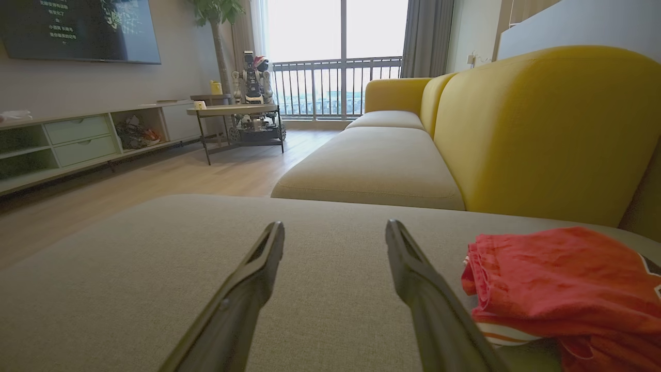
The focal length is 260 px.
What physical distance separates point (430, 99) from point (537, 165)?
57.56 inches

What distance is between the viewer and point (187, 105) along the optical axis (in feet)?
8.382

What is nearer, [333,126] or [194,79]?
[194,79]

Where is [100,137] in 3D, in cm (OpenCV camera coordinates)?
(-172.1, -51.7, 185.0)

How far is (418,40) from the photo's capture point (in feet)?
10.445

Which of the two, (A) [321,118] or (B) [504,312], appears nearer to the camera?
(B) [504,312]

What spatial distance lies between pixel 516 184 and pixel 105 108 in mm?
2939

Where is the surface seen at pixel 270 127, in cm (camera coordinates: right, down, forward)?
(-71.7, -94.1, 303.5)

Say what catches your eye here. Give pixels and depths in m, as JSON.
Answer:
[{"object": "garment", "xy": [563, 282], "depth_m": 0.212}, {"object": "side table", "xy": [235, 111], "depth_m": 2.119}]

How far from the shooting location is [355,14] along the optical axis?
343.5 centimetres

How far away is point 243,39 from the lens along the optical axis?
3564mm

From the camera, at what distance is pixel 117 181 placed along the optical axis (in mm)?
1892

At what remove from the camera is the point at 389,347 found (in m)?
0.232

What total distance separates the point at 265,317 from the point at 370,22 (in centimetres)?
414.5

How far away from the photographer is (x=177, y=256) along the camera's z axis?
0.365 meters

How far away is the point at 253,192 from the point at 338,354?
1489mm

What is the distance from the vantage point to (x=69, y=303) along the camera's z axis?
0.297m

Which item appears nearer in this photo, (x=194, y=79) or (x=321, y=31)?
(x=194, y=79)
